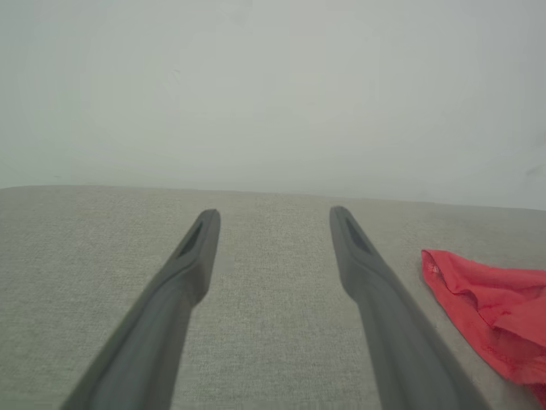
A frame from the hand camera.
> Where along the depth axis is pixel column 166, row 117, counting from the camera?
21.9 inches
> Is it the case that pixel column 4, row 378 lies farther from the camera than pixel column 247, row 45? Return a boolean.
false
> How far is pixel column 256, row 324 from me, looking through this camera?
9.1 inches
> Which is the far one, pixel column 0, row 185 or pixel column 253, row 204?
pixel column 0, row 185
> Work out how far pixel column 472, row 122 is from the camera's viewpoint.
23.2 inches
